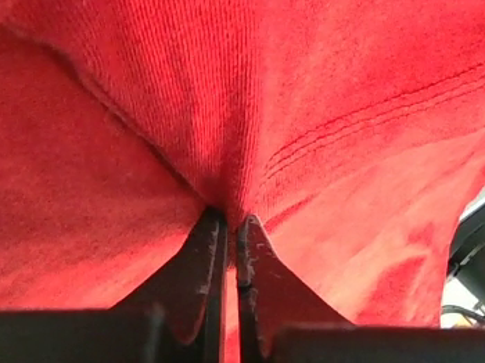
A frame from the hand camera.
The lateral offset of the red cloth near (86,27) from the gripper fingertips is 22 mm left.
